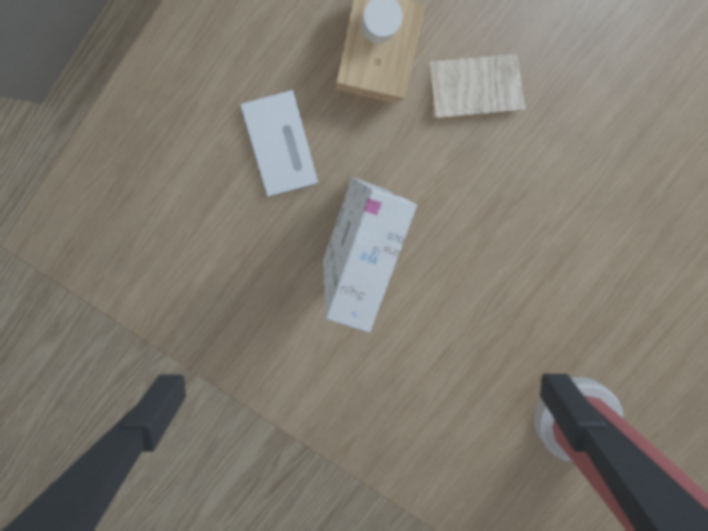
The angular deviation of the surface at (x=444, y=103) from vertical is 73°.
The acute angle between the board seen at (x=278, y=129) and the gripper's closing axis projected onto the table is 76°.
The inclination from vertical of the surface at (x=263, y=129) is 90°.
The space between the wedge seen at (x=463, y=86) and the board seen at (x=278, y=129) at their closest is 123 millimeters.
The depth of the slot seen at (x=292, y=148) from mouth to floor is 8 millimeters.
